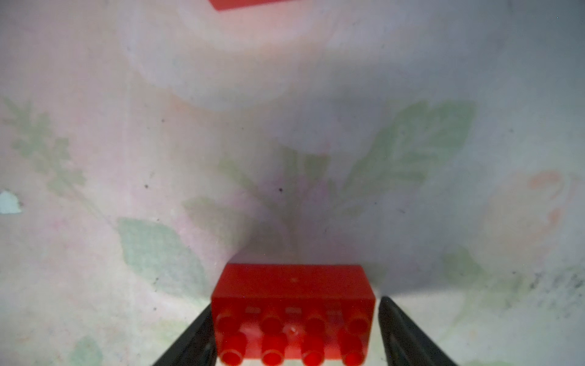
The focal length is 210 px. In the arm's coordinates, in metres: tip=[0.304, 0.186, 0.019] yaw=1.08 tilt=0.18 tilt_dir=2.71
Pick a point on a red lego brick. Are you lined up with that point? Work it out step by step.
Red lego brick: at (287, 311)
Going straight down, the gripper lands at: (296, 307)
Offset right in the image ≈ -0.003 m
Offset up in the image ≈ 0.013 m
Image right, in the arm's axes = (cos(yaw), sin(yaw)) = (cos(1.08), sin(1.08)) = (0.471, 0.882)
Image up, in the arm's axes = (-sin(yaw), cos(yaw)) = (-0.882, 0.471)
Move = offset right · image right + offset up · image up = -0.003 · (0.471, 0.882) + 0.013 · (-0.882, 0.471) = (-0.013, 0.003) m
Target = tip + move = (0.304, 0.186) + (-0.013, 0.003) = (0.291, 0.189) m
Length of the move = √((-0.013)² + 0.003²) = 0.013 m
Lined up (within 0.02 m)? 0.013 < 0.02, so yes
